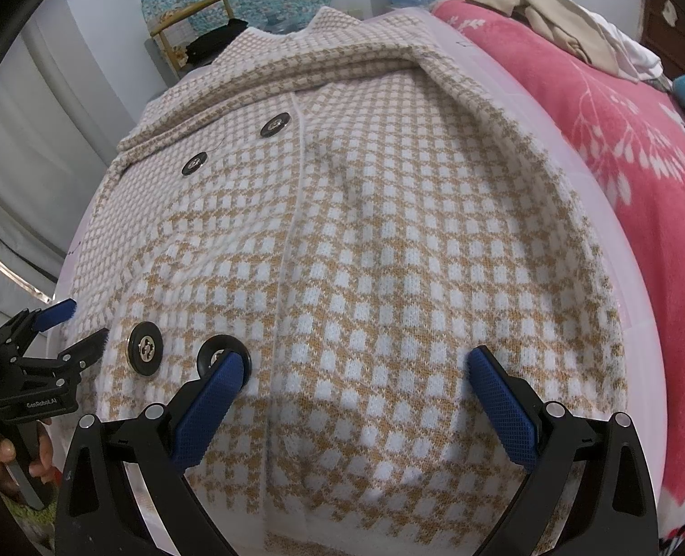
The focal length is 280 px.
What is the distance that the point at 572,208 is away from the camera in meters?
0.090

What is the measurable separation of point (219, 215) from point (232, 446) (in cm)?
12.7

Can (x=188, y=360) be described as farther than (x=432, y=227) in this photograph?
No

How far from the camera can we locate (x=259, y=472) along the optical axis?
85mm

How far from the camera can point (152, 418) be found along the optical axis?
6.0 cm

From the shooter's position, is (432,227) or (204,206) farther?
(204,206)

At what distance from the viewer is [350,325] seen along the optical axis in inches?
4.37

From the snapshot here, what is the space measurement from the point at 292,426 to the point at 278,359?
2.8cm

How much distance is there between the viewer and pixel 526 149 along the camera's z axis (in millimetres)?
109

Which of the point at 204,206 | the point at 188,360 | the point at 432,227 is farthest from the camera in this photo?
the point at 204,206

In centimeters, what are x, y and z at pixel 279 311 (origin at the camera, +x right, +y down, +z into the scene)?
(-2.7, 1.4, 11.7)

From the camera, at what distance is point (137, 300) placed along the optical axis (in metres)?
0.117

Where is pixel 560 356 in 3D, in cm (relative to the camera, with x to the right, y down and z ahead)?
(9.0, 3.3, 8.6)

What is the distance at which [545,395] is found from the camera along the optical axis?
80 millimetres

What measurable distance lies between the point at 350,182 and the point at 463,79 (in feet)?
0.415

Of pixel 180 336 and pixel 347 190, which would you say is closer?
pixel 180 336

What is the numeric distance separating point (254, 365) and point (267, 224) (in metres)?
0.071

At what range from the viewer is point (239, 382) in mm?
99

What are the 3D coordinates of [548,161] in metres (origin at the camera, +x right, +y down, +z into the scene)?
(0.101, -0.058, 0.100)

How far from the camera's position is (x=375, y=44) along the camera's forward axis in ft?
0.631

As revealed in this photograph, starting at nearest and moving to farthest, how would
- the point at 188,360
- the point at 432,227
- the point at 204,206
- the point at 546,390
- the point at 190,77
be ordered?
1. the point at 546,390
2. the point at 188,360
3. the point at 432,227
4. the point at 204,206
5. the point at 190,77

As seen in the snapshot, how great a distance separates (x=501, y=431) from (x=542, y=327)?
51 mm

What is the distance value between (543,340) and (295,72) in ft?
0.946
